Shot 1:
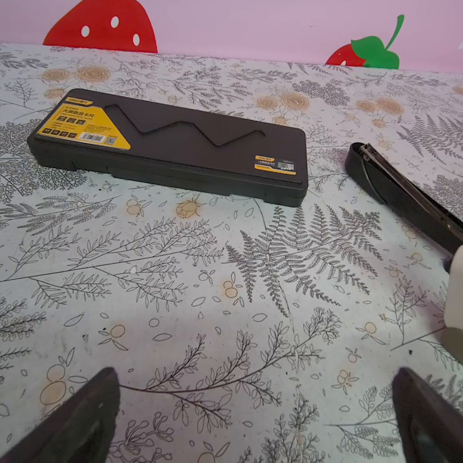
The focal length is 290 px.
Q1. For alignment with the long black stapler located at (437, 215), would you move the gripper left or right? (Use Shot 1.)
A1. Right

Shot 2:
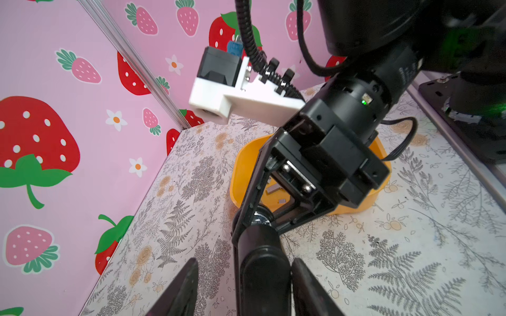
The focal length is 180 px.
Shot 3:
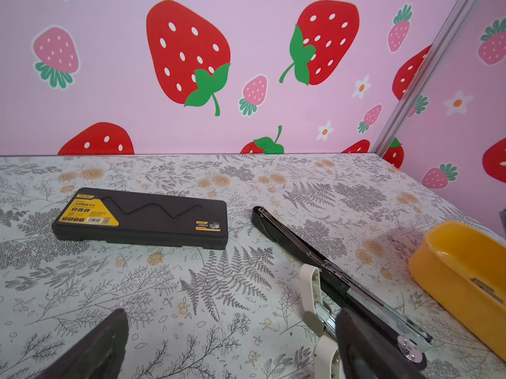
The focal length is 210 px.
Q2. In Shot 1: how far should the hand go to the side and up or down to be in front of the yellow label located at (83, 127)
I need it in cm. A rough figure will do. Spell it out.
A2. Sixteen centimetres to the left, four centimetres up

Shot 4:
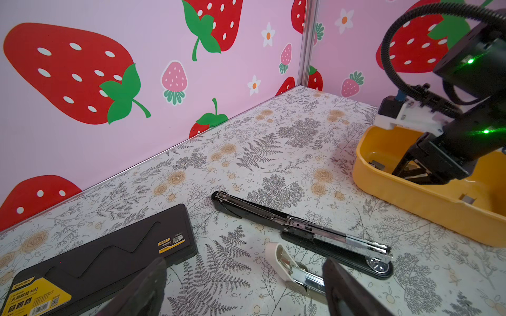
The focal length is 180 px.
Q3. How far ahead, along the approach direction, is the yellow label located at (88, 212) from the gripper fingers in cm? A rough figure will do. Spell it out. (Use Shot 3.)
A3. Twenty-two centimetres

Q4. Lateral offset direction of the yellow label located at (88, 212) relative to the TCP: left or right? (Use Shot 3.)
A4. Left

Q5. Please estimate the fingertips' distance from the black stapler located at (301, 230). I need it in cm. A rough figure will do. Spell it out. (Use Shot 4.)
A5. Twenty centimetres

